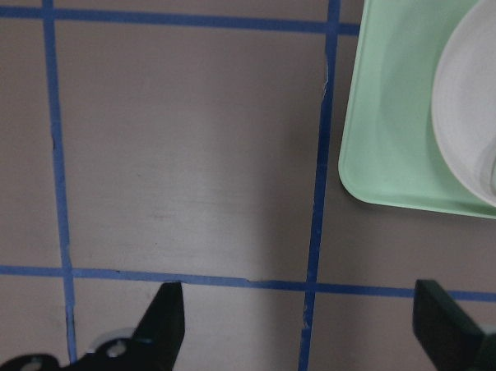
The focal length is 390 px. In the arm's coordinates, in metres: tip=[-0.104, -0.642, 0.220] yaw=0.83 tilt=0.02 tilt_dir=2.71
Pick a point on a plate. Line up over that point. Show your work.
Plate: pixel (479, 74)
Where the gripper would land: (288, 196)
Gap right in the image ≈ 0.167 m
Gap up in the image ≈ 0.105 m
Image right, in the arm's axes = (cos(yaw), sin(yaw)) = (cos(0.83), sin(0.83)) = (0.675, 0.738)
Image up, in the arm's axes = (-sin(yaw), cos(yaw)) = (-0.738, 0.675)
Move = gap right × image right + gap up × image up = 0.167 × (0.675, 0.738) + 0.105 × (-0.738, 0.675) = (0.035, 0.194) m
Target = tip + move = (-0.104, -0.642) + (0.035, 0.194) = (-0.069, -0.448) m
Distance to move = √(0.035² + 0.194²) = 0.197 m
Already lined up (within 0.02 m)? 0.197 ≥ 0.02, so no
